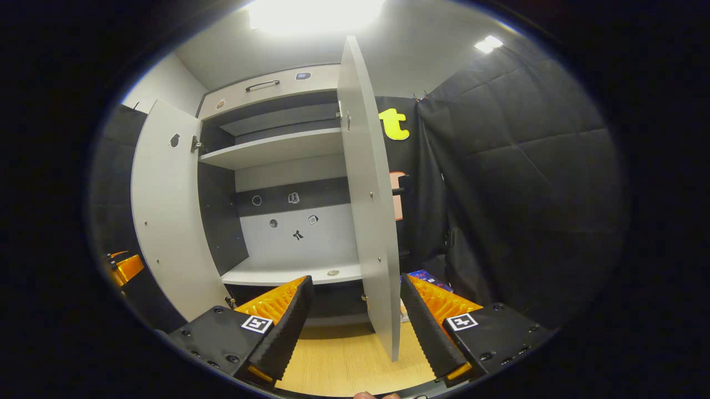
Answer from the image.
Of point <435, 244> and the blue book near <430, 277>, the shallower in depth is the blue book near <430, 277>.
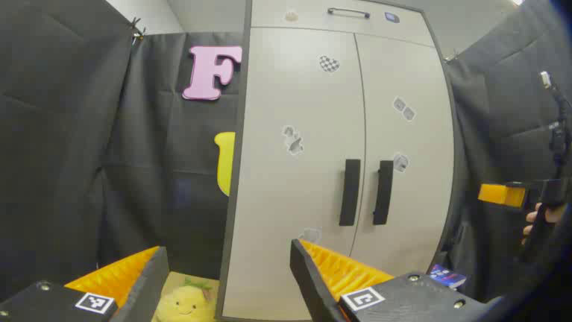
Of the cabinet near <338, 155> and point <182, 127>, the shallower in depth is the cabinet near <338, 155>.
